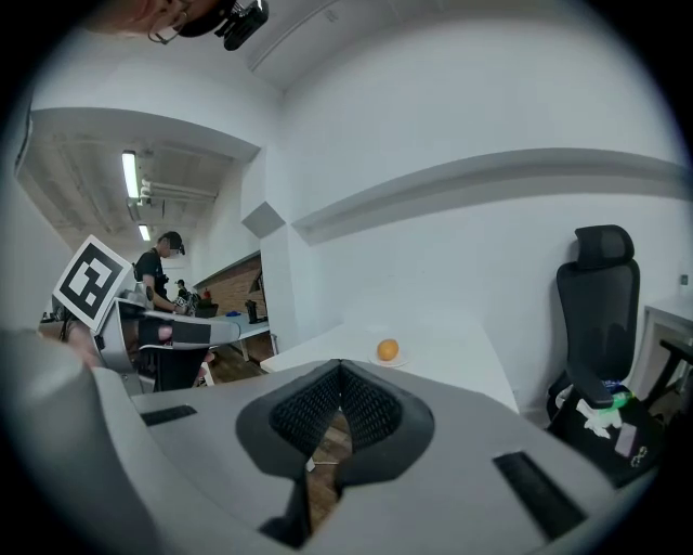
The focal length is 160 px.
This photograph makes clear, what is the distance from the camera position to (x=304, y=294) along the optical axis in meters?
1.114

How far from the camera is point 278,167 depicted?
1.013 meters

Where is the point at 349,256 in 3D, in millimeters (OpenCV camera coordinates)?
(18, -133, 1003)

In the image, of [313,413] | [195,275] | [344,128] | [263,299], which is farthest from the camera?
[195,275]

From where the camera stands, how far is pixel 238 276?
2013 millimetres

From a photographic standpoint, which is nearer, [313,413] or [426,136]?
[313,413]

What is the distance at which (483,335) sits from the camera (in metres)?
0.534

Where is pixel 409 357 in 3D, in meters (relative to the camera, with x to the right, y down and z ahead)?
(0.225, 0.280, 0.524)

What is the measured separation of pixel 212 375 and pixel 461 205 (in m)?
2.947

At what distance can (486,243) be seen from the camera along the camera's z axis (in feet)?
1.932

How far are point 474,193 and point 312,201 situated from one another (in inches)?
34.30

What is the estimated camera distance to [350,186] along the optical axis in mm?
781

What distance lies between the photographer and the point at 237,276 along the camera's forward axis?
80.06 inches

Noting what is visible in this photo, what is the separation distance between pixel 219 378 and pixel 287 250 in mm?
1940

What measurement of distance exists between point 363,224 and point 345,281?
1.189ft

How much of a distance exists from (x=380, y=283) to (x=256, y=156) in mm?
1337

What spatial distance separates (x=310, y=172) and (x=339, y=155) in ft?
0.765

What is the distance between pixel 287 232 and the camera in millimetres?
1045

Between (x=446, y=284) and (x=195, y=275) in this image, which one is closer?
(x=446, y=284)

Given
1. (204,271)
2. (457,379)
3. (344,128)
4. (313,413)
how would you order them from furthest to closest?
1. (204,271)
2. (344,128)
3. (457,379)
4. (313,413)

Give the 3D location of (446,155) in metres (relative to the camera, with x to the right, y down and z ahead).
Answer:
(0.412, -0.502, 0.516)

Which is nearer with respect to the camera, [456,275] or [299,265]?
[456,275]

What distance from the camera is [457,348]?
0.501 m
